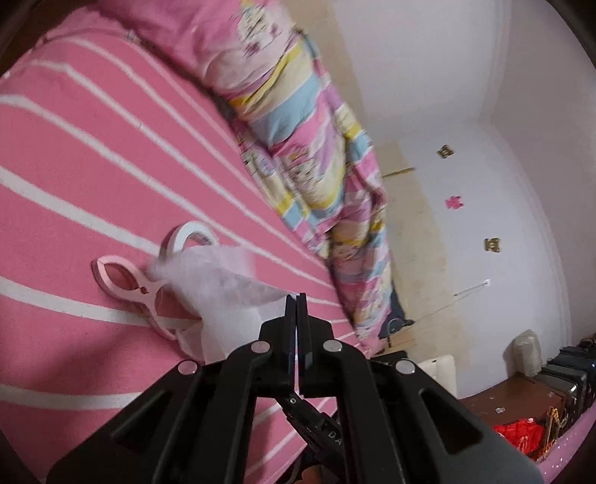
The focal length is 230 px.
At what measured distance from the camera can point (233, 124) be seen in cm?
41.8

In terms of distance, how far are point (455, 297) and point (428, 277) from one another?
29.1 centimetres

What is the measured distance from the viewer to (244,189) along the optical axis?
0.411 meters

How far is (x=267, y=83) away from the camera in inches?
13.90

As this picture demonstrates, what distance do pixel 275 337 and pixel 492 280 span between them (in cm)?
212.8

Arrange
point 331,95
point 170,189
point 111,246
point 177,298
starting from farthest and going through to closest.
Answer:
point 331,95
point 170,189
point 177,298
point 111,246

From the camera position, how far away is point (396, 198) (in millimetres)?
1941

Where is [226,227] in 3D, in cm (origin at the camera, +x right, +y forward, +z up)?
(-10.3, 32.4, 2.1)

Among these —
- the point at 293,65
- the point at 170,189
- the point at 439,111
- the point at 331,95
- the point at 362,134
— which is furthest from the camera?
the point at 439,111

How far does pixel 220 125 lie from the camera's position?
38.0 cm

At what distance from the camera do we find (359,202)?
69.4 cm

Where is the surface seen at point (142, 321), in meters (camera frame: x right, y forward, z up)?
(-0.129, 0.153, -0.067)

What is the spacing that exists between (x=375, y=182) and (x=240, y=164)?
0.434 metres

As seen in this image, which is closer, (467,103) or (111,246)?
(111,246)

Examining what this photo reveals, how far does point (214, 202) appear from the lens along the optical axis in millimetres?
310

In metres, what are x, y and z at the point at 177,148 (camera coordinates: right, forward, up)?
(-0.152, 0.251, 0.119)

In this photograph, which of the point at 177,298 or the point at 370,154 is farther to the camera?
the point at 370,154

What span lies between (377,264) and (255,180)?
0.559m

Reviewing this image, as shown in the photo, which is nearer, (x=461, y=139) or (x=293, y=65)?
(x=293, y=65)

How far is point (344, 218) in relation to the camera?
2.429 feet

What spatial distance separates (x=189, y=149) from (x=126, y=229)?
0.534 feet

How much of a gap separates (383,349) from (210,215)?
1704 mm

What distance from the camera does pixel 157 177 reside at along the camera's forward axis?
20.8 cm
